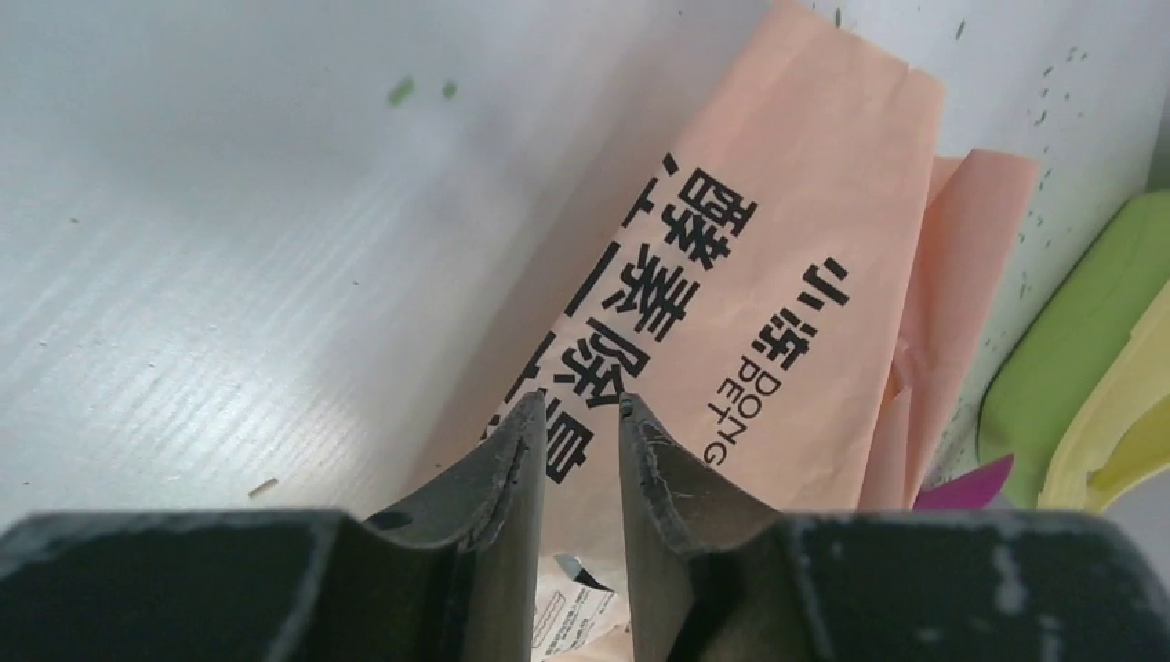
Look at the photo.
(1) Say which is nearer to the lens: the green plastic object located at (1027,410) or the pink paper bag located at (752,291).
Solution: pink paper bag
